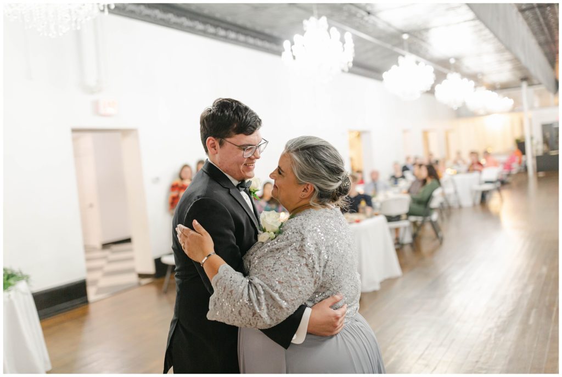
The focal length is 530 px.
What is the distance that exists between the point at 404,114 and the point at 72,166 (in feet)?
42.3

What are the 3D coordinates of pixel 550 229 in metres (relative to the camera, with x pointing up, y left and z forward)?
(-0.69, -4.56, 8.97)

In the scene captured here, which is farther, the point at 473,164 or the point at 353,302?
the point at 473,164

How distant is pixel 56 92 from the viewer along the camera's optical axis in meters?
6.15

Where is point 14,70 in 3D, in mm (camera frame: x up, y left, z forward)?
(1274, 2877, 5727)

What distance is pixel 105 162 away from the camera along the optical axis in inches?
443

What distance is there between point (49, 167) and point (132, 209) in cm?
172

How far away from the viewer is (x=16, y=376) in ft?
8.49

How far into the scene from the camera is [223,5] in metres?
7.86

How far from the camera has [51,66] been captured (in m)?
6.10

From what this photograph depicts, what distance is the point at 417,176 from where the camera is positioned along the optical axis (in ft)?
30.5

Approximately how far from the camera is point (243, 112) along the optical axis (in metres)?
1.86

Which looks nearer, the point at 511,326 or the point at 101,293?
the point at 511,326

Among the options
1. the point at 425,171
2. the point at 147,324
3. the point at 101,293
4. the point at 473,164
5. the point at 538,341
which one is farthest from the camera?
the point at 473,164

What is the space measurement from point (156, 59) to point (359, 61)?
743cm

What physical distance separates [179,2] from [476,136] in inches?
787

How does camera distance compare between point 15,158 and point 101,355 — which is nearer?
point 101,355

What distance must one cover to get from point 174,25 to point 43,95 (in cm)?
250

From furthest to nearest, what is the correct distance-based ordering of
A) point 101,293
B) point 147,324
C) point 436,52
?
point 436,52 → point 101,293 → point 147,324

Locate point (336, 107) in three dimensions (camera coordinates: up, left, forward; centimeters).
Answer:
(191, -130, 1246)

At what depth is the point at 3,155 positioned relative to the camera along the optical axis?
5.56 m

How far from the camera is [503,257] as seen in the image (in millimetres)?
7164

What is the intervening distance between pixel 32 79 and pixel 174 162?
246 cm
